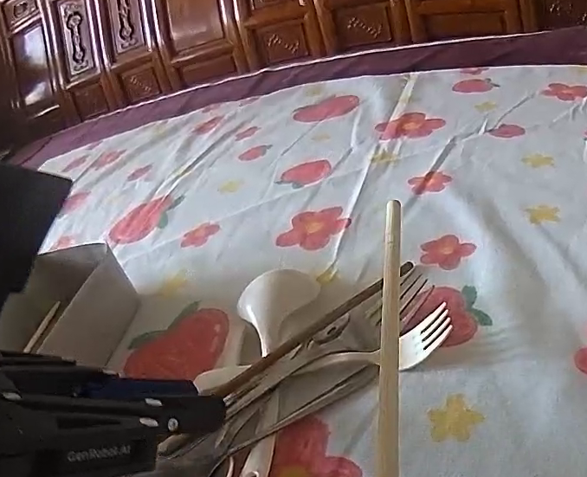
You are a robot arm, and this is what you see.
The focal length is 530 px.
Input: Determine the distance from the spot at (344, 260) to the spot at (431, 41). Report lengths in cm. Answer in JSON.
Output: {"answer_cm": 103.4}
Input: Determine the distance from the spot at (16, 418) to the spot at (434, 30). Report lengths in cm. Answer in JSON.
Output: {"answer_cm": 126.9}
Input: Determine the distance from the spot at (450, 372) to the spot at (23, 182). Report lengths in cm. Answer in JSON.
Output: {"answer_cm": 21.4}
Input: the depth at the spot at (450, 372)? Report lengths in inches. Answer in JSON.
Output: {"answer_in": 10.1}
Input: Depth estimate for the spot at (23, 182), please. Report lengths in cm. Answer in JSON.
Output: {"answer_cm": 15.4}
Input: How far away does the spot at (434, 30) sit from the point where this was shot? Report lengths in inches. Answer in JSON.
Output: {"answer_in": 47.5}
